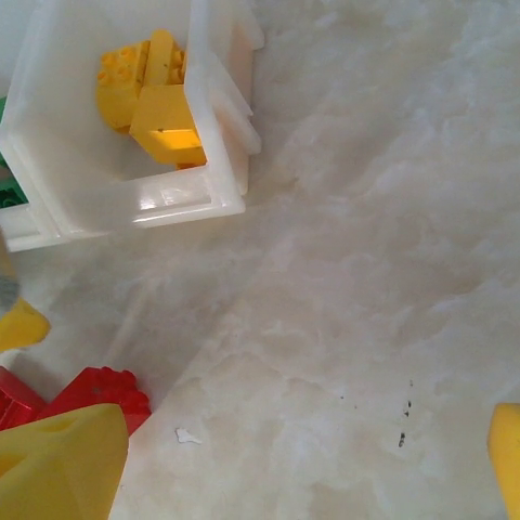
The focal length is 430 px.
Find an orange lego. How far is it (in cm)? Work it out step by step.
Pixel: (124, 65)
Edges: (109, 126), (127, 46)
Size in pixels = √((127 − 109)² + (126 − 46)²) = 82 px
True size ≈ 5.4 cm
Distance from the camera = focal length × true size / size in pixels = 430 × 5.4 / 82 = 28.3 cm
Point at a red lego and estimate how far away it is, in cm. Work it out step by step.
Pixel: (96, 385)
Edges: (62, 391), (149, 405)
Size in pixels = √((149 − 62)² + (405 − 391)²) = 88 px
True size ≈ 4.4 cm
Distance from the camera = focal length × true size / size in pixels = 430 × 4.4 / 88 = 21.5 cm
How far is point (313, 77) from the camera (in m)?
0.283
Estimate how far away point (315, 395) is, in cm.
21.2
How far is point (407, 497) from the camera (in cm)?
18.4
